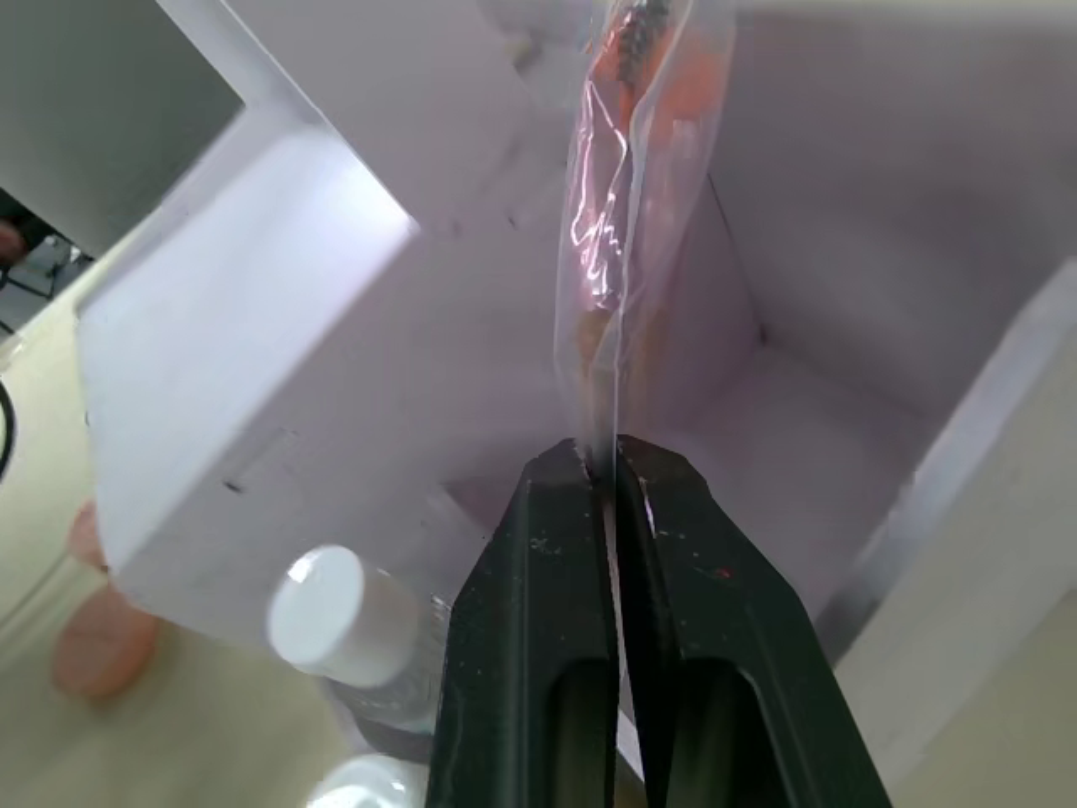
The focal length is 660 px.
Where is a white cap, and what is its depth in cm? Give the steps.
Pixel: (342, 621)
Edge pixels: (280, 587), (413, 654)
Size in pixels = sqrt((413 - 280)**2 + (654 - 587)**2) = 149 px
Actual size ~ 2.7 cm
Depth = focal length * actual size / size in pixels = 660 * 2.7 / 149 = 12.0 cm
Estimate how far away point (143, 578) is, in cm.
14.1
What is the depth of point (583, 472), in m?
0.080
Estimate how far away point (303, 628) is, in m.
0.115
